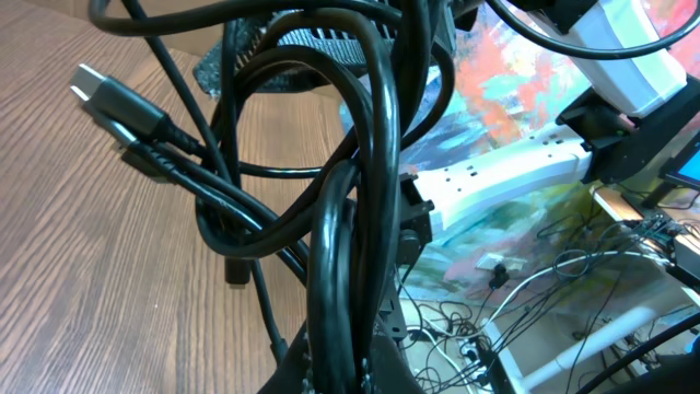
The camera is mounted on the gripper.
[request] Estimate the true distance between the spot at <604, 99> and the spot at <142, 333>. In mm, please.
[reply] About 536 mm
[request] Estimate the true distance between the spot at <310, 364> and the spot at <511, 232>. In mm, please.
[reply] About 1507 mm
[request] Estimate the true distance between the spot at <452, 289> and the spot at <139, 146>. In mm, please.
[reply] About 1703 mm
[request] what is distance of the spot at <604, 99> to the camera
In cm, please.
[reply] About 37.6 cm
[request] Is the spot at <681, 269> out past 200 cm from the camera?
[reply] No
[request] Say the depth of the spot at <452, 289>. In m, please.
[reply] About 1.682 m
